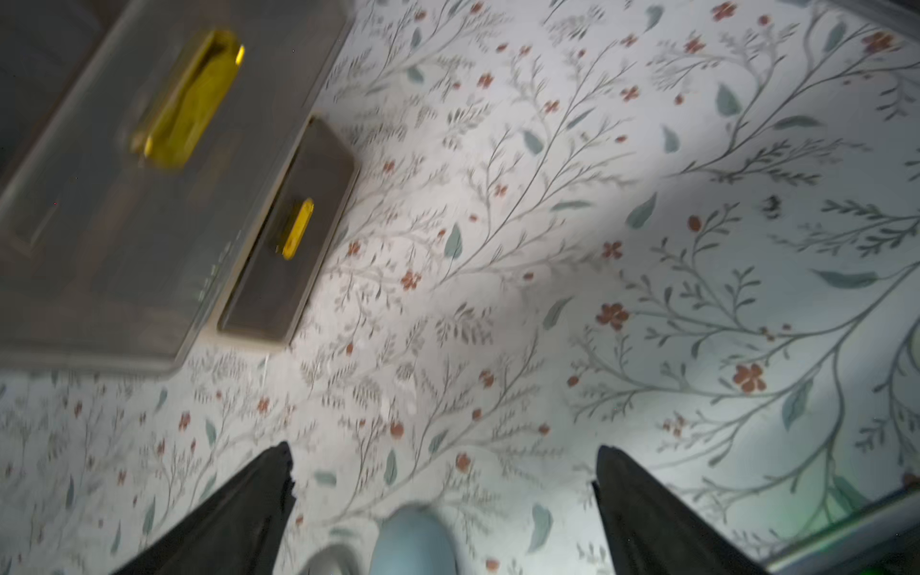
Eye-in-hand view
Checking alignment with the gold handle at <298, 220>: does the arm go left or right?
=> Left
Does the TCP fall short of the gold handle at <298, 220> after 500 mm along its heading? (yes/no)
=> No
